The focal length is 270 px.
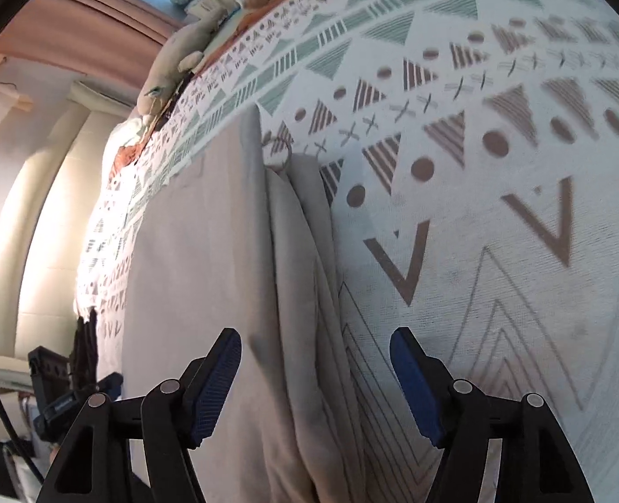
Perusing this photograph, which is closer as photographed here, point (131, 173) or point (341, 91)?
point (341, 91)

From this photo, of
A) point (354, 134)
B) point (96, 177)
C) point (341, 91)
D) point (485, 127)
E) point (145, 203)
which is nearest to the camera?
point (485, 127)

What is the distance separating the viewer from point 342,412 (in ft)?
0.373

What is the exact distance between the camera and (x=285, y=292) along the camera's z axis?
0.416 ft

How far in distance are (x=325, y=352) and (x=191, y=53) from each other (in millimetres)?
1370

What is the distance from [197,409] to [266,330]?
6.2cm

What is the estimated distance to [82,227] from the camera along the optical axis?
1.047m

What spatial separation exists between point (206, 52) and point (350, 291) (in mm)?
1244

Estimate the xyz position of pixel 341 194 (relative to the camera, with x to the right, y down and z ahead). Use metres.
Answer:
(0.021, -0.038, 0.177)

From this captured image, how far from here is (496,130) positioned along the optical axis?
11.7 centimetres

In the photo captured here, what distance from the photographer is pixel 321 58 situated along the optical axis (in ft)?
0.890

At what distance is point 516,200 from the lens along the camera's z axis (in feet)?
0.340

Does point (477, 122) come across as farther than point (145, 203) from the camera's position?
No

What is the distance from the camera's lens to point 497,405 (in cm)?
5.8

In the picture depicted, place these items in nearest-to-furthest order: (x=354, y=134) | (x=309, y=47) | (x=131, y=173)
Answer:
1. (x=354, y=134)
2. (x=309, y=47)
3. (x=131, y=173)

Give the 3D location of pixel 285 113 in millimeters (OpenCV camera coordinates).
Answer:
(-26, -151, 269)

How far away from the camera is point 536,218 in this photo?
95 mm

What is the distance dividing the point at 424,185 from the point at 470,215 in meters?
0.033

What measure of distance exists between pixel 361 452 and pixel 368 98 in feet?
0.802

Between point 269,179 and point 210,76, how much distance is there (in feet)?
1.979

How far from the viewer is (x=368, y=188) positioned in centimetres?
16.4

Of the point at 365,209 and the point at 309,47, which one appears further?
the point at 309,47

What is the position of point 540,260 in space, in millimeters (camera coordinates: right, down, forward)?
(104, 3, 90)
